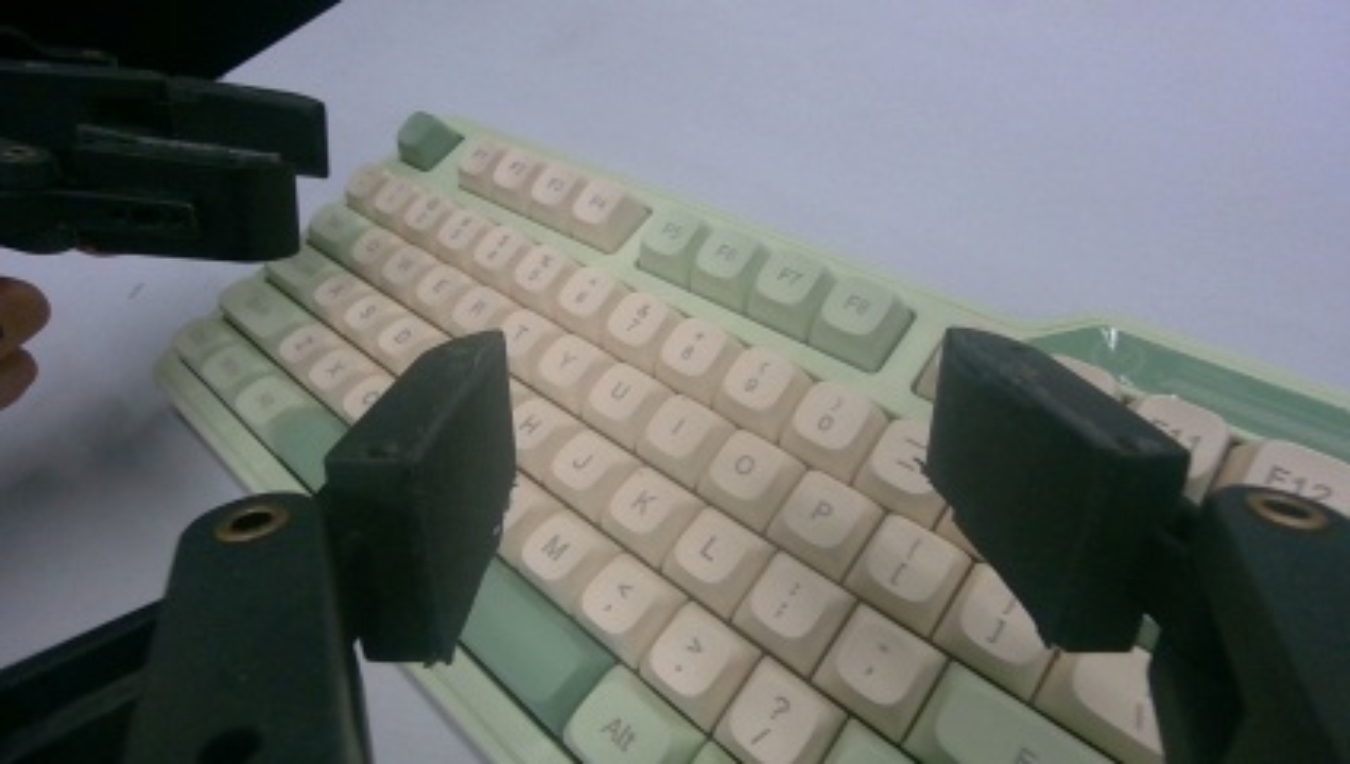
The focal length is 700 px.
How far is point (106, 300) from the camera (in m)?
0.29
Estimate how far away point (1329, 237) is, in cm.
18.8
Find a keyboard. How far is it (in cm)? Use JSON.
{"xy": [743, 609], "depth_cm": 13.4}
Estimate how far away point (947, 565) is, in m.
0.13
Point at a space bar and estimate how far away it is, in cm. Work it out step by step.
Pixel: (526, 644)
Opposite edges: (500, 679), (557, 611)
Apparent size = √((557 − 500)² + (679 − 611)²) = 89 px
True size ≈ 1.7 cm
Depth = focal length × true size ÷ apparent size = 700 × 1.7 ÷ 89 = 13.4 cm
